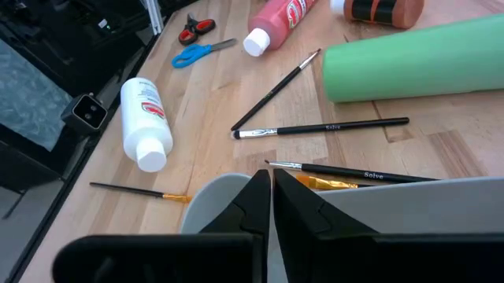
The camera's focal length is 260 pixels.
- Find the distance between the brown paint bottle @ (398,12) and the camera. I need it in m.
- 0.25 meters.
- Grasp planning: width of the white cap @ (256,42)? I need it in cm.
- 3 centimeters.
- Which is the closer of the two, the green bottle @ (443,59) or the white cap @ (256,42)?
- The green bottle.
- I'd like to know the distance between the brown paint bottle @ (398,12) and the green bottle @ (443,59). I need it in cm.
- 11 centimeters.
